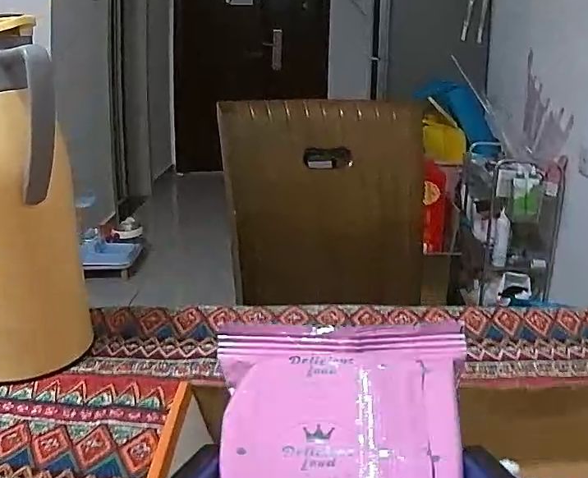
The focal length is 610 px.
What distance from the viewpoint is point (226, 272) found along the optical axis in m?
2.796

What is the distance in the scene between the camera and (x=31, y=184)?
1.462 feet

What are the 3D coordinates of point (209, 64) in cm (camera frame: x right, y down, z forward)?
(-66.2, -134.6, 458.0)

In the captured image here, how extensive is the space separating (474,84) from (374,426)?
9.737 feet

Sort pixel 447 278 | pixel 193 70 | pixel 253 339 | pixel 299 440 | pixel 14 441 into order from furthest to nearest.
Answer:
pixel 193 70, pixel 447 278, pixel 14 441, pixel 253 339, pixel 299 440

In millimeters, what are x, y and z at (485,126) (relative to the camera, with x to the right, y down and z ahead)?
(811, -494, 2524)

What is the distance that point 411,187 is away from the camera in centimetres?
115.9

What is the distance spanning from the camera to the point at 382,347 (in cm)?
16.3

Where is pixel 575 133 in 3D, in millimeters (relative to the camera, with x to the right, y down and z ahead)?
(906, -364, 1842)

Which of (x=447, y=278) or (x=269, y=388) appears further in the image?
(x=447, y=278)

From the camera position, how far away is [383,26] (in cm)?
281.0

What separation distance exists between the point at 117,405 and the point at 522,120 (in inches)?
88.69

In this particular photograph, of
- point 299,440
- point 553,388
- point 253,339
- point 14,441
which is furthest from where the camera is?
point 14,441

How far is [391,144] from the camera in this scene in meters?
1.148

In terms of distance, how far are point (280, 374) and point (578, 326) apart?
52.4 centimetres

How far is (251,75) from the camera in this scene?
4.621 m

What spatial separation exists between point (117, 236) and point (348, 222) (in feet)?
6.490

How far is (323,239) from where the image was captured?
113.6cm

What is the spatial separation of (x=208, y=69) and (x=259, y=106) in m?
3.703

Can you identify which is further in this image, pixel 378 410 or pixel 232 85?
pixel 232 85

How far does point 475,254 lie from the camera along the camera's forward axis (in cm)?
203.3

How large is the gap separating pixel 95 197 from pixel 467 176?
192.9cm

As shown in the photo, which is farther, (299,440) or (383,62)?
(383,62)
